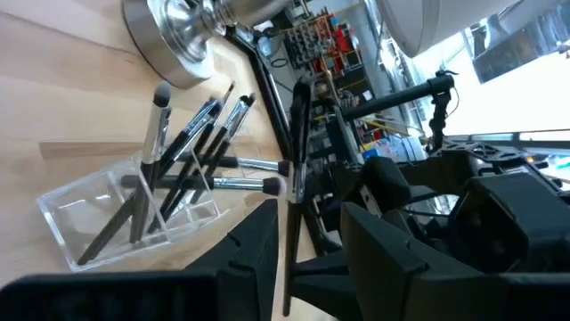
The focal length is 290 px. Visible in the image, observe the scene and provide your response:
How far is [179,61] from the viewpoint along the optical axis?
1.101ft

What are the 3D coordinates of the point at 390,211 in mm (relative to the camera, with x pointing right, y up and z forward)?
(70, -33, 196)

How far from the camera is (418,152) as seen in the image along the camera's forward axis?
39.15 inches

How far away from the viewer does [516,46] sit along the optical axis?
3327mm

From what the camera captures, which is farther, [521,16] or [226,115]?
[521,16]

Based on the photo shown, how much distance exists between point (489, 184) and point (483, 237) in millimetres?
32

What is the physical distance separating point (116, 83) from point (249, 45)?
0.504 metres

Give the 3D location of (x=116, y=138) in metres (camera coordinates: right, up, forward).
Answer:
(-0.146, 0.021, 0.245)

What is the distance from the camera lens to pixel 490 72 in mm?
3695

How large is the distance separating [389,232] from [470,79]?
4816 millimetres

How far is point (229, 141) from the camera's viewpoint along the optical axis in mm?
278

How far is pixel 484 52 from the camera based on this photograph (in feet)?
12.285

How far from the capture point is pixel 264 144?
0.615m

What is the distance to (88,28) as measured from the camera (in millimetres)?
253

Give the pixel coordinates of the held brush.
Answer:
(293, 179)

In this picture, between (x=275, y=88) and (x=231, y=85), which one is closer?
(x=231, y=85)

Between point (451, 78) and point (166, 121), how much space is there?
112.4 centimetres

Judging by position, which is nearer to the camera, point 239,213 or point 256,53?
point 239,213
